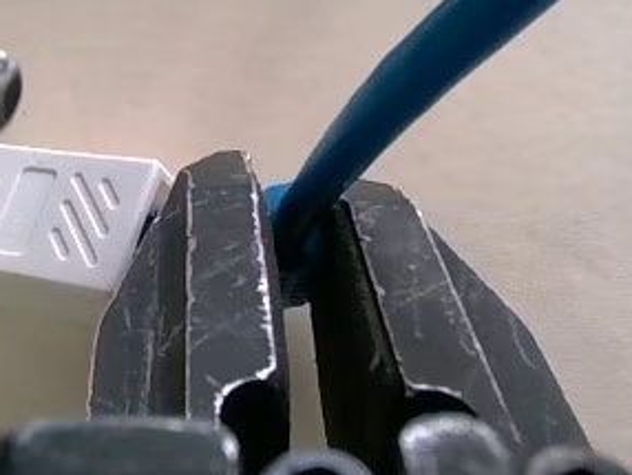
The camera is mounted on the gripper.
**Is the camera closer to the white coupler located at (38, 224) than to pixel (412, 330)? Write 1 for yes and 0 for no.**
0

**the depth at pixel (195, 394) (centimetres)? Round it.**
6 cm

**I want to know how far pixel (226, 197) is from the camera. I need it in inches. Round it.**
3 in

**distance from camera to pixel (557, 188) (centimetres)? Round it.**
12 cm

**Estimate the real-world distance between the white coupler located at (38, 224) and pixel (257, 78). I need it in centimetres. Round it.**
4 cm

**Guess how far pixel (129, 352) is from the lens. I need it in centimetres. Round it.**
7 cm

